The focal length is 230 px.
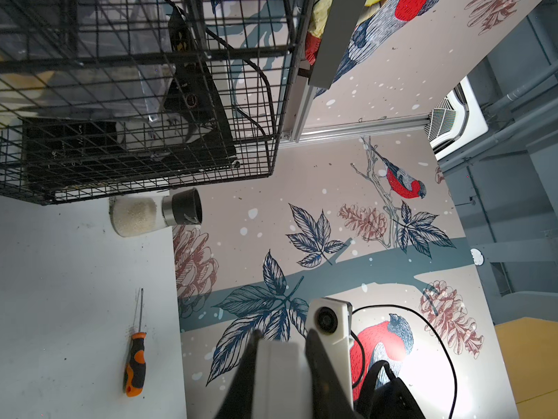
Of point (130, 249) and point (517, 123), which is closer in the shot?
point (130, 249)

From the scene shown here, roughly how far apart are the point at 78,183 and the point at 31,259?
0.263ft

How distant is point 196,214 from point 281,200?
411mm

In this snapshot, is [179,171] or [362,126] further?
[362,126]

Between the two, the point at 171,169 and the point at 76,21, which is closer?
the point at 76,21

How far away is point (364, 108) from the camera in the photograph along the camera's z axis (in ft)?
2.526

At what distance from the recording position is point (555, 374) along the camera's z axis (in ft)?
3.491

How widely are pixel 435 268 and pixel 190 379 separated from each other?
810mm

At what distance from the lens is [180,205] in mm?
397

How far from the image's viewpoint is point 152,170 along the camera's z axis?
0.257 m

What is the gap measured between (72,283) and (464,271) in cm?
99.6

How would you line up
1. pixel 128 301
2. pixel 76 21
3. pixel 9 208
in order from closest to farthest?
pixel 76 21 → pixel 9 208 → pixel 128 301

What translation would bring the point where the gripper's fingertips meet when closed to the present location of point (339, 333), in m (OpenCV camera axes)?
(0.051, 0.052, 0.111)

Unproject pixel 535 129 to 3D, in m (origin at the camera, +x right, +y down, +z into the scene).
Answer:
(1.844, -0.536, 1.644)

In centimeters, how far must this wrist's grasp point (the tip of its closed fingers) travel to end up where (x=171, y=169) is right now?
22.2

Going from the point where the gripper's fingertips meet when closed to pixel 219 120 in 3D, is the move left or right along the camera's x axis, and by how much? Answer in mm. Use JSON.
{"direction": "left", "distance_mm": 66}

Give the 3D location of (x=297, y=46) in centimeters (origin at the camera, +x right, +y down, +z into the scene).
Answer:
(0.9, -7.3, 11.2)

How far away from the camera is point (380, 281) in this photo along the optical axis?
2.464ft

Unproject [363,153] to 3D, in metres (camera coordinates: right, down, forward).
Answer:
(0.307, -0.193, 0.846)

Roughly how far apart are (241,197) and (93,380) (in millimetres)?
543

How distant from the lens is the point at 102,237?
13.83 inches

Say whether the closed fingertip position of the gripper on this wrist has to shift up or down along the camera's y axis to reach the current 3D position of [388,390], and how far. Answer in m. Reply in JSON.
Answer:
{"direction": "down", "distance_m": 0.123}

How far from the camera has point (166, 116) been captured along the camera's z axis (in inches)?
10.42

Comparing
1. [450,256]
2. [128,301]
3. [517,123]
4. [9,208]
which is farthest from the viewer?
[517,123]

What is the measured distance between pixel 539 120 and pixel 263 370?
241.6 centimetres

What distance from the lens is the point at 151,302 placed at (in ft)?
1.581

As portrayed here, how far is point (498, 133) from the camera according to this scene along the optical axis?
1.784 m
